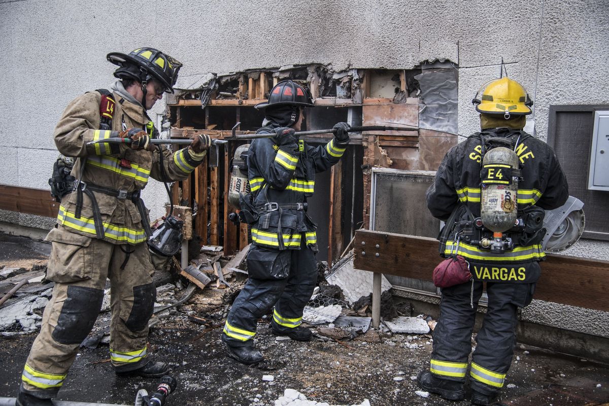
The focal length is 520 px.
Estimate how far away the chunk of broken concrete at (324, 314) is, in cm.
497.3
